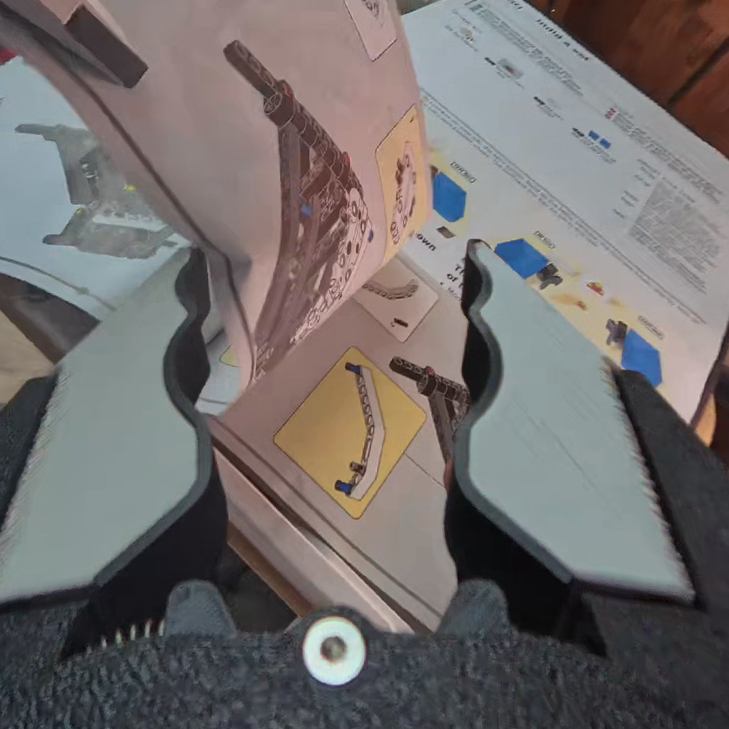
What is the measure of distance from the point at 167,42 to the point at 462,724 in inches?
5.02

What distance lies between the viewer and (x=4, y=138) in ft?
0.770

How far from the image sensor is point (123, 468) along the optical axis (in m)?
0.075

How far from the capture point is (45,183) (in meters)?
0.230

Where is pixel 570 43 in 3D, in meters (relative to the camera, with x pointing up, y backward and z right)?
(0.267, -0.427, 0.169)

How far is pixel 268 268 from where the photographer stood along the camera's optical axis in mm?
142

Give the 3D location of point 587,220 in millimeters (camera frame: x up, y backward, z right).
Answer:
(88, -321, 131)

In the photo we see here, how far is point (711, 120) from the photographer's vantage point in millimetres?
3342

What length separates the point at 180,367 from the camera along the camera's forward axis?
95mm

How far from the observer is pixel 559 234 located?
308 mm

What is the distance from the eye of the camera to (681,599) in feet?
0.215

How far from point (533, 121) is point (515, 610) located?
1.149 ft

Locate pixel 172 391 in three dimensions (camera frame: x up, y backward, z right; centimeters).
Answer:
(-0.4, -8.7, -3.1)

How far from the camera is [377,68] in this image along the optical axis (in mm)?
160
